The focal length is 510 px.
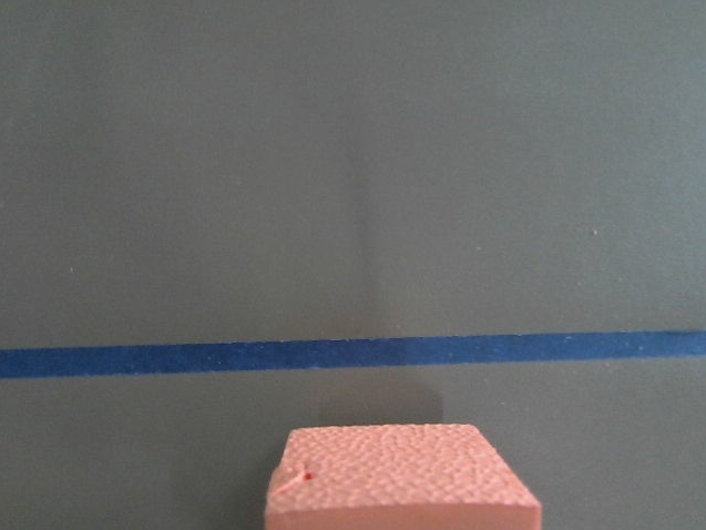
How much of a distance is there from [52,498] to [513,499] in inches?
5.85

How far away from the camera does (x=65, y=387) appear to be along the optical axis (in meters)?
0.172

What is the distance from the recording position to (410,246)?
181mm

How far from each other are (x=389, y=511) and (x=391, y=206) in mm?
101

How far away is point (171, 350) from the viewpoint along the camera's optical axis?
0.571 ft

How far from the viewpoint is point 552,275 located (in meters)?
0.183

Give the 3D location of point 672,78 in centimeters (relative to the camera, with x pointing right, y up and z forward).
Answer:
(11.7, 6.9, 18.9)

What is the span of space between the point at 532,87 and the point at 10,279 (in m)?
0.193

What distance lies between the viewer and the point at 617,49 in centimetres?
18.8

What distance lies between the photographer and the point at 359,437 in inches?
5.91

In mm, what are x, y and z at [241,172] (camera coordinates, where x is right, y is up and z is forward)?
(-39, 32, 178)

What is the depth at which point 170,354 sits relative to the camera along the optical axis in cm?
17.4

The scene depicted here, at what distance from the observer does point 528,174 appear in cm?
18.4

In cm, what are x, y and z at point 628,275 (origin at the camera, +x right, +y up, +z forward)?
(9.9, -0.4, 18.5)

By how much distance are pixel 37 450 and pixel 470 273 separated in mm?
158

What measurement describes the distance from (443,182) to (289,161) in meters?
0.055

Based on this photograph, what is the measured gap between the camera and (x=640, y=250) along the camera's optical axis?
18.5cm

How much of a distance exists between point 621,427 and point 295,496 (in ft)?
0.416
